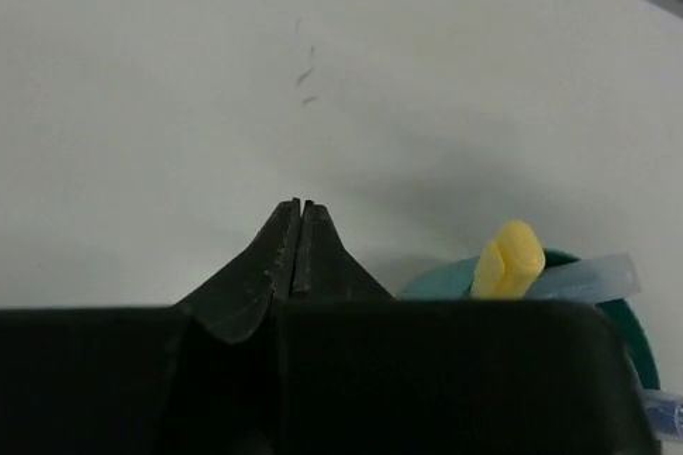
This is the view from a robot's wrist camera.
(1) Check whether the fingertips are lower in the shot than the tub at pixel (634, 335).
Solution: No.
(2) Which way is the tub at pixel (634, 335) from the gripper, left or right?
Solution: Right.
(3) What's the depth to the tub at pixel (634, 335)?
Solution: Roughly 12 in.
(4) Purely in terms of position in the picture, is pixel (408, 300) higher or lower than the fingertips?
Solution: Lower.
